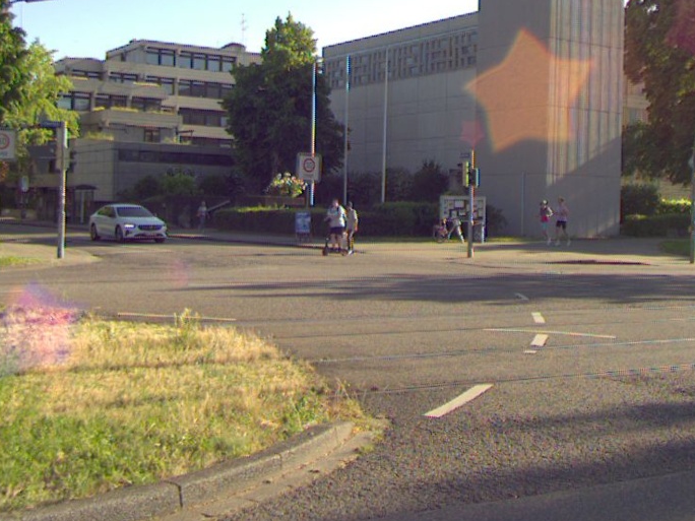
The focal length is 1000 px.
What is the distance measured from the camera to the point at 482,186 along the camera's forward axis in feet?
162

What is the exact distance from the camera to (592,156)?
48177 mm

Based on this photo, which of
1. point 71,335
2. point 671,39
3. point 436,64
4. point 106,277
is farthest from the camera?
point 436,64

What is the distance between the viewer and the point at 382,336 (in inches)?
398

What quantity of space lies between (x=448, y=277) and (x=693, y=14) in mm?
47630

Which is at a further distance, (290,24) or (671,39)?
(290,24)

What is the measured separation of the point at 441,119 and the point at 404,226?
106ft

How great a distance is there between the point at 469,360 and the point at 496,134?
40674 mm

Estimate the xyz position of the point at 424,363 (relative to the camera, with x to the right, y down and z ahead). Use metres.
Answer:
(0.66, 0.84, 8.67)

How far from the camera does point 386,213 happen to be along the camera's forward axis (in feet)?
148

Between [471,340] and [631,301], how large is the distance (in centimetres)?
528

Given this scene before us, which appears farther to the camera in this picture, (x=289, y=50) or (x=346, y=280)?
(x=289, y=50)

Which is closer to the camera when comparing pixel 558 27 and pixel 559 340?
pixel 559 340

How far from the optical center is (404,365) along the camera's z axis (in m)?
8.42

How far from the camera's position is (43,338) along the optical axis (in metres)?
8.81

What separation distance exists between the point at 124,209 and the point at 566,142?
21.2 metres

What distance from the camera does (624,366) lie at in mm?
8696

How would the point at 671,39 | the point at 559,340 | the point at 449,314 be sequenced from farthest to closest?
the point at 671,39 → the point at 449,314 → the point at 559,340

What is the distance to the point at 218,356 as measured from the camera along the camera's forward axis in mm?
8264

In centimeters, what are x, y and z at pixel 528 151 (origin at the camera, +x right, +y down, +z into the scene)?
(844, -490, 4660)

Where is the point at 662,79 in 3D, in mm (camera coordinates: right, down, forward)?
(18311, -10145, 57988)

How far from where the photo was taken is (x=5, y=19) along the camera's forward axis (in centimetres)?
4332

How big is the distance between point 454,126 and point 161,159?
77.3ft
